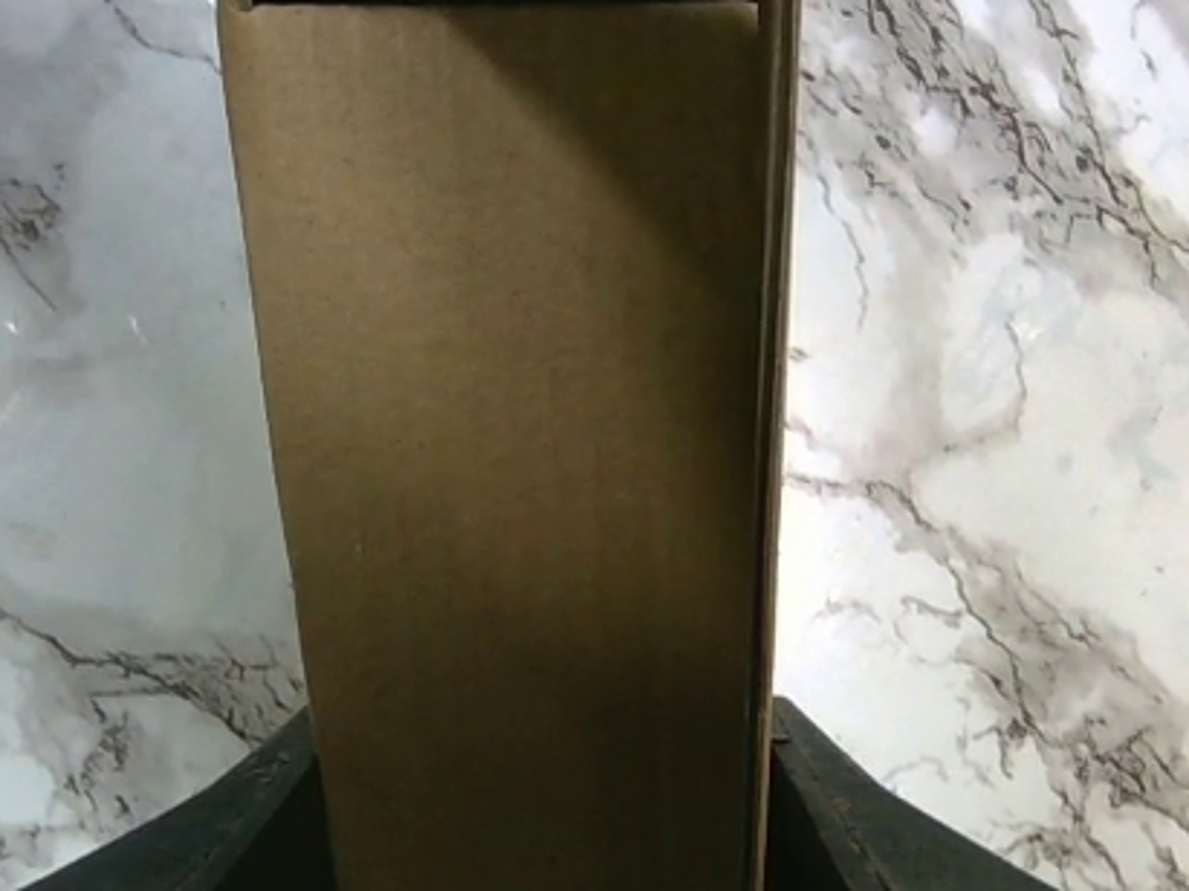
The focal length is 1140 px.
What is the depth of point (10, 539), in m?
0.195
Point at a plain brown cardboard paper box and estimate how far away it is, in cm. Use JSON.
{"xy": [516, 189], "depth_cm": 10.1}
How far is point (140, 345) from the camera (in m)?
0.192
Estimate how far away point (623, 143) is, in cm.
9.9
